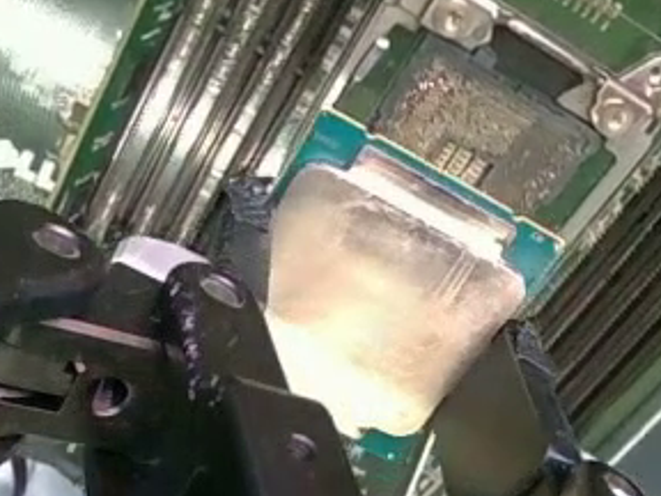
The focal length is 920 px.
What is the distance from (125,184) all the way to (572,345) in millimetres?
130

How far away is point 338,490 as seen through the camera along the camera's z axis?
3.25 inches

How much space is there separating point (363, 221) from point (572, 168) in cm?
10.6

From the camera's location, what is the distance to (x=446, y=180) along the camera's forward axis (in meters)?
0.142

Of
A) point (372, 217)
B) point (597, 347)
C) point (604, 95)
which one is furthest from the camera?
point (597, 347)

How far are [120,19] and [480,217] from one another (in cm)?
11.3

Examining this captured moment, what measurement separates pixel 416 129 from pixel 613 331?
83mm

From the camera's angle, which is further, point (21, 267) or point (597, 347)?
point (597, 347)

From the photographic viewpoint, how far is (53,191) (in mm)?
200

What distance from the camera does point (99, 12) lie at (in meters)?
0.216

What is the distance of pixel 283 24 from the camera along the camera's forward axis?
0.215 m

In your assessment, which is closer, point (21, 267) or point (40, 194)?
point (21, 267)

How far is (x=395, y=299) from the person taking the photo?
0.146m

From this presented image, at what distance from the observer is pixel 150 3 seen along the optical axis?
18.7 centimetres

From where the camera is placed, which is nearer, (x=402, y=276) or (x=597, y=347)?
(x=402, y=276)

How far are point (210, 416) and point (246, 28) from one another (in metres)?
0.143

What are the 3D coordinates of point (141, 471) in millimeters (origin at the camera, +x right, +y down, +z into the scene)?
(-22, 27, 106)

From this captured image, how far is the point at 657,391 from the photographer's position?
265mm

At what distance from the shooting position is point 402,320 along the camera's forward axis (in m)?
0.148

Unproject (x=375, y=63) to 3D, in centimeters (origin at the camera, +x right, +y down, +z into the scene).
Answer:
(1.0, -4.2, 21.9)

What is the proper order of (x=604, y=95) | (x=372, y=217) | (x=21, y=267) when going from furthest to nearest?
(x=604, y=95) → (x=372, y=217) → (x=21, y=267)

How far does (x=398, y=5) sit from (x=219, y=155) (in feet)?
0.183

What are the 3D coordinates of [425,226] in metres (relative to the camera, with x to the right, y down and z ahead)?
(0.014, -0.003, 0.141)
